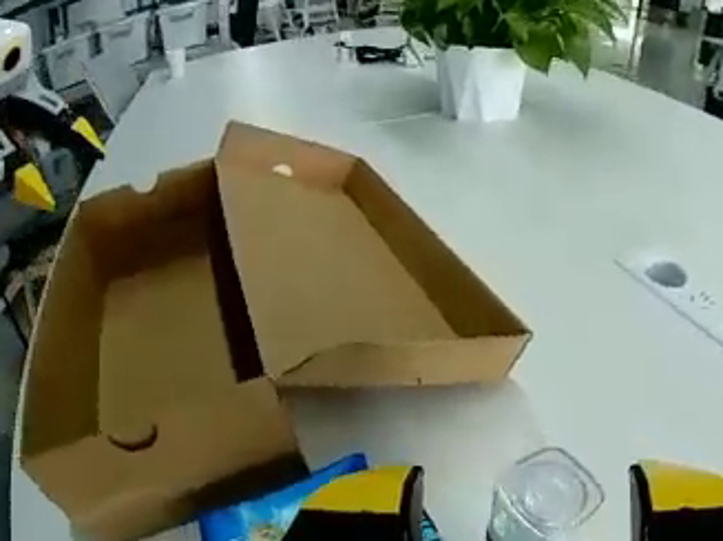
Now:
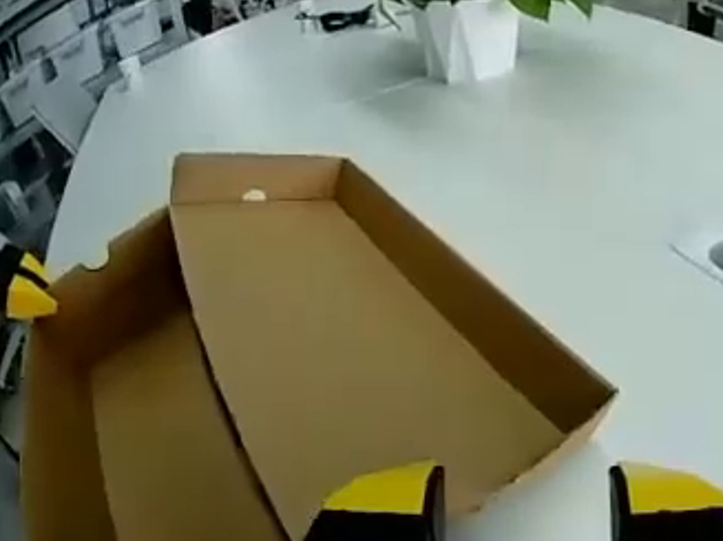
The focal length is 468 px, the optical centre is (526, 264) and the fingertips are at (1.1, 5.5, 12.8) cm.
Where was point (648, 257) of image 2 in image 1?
[595, 266]
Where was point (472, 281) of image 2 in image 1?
[443, 256]
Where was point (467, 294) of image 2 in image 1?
[437, 266]
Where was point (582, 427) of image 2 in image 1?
[498, 349]
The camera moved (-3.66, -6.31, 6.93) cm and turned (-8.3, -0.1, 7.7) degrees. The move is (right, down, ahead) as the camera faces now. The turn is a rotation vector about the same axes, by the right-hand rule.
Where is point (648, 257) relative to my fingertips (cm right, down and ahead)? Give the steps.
Same point in image 1: (595, 266)
Lens distortion: small
Corrected for the turn = (595, 266) rotated by (8.3, 0.1, -7.7) degrees = (592, 188)
Shift in y = 188 - 257 = -69 px
Pixels from centre = 188 - 264 = -76 px
Depth = (focal length · move down - pixels from centre · move ahead) / shift = (468 · (-6.31) - (-76) · 6.93) / (-69) = (-2953.08 - (-526.68)) / (-69) = -2426.4 / (-69) = 35.2 cm
Right of the camera ≈ 9.4 cm
Down from the camera ≈ -0.6 cm
From the fingertips = (right, down, depth) - fingertips = (9.4, -0.6, 35.2) - (1.1, 5.5, 12.8) = (8.3, -6.1, 22.4) cm
Between the fingers? no
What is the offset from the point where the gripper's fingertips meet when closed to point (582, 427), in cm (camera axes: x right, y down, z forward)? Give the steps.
Same point in image 1: (498, 349)
Lens distortion: small
Corrected for the turn = (498, 349) rotated by (8.3, 0.1, -7.7) degrees = (506, 283)
Shift in y = 283 - 427 = -144 px
Pixels from centre = 283 - 264 = 19 px
Depth = (focal length · move down - pixels from centre · move ahead) / shift = (468 · (-6.31) - 19 · 6.93) / (-144) = (-2953.08 - 131.67) / (-144) = -3084.75 / (-144) = 21.4 cm
Right of the camera ≈ 2.7 cm
Down from the camera ≈ 7.9 cm
From the fingertips = (right, down, depth) - fingertips = (2.7, 7.9, 21.4) - (1.1, 5.5, 12.8) = (1.6, 2.4, 8.6) cm
Between the fingers? no
